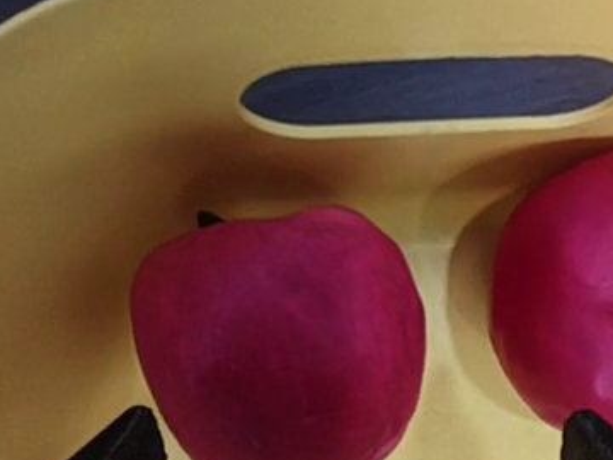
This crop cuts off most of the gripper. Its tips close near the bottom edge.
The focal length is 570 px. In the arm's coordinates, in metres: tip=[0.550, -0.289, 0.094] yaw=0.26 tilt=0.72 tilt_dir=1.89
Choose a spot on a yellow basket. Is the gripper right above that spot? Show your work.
Yellow basket: at (70, 143)
Spot straight below the gripper: (365, 427)
Error right in the image: about -0.059 m
Error up in the image: about 0.056 m
Image right, in the arm's axes = (cos(yaw), sin(yaw)) = (cos(0.26), sin(0.26)) = (0.966, 0.257)
Image up, in the arm's axes = (-sin(yaw), cos(yaw)) = (-0.257, 0.966)
Move = error right * image right + error up * image up = -0.059 * (0.966, 0.257) + 0.056 * (-0.257, 0.966) = (-0.071, 0.039) m
New position = tip + move = (0.550, -0.289) + (-0.071, 0.039) = (0.479, -0.250) m
Length of the move = sqrt((-0.071)^2 + 0.039^2) = 0.081 m
Lined up (within 0.02 m)? 0.081 >= 0.02, so no
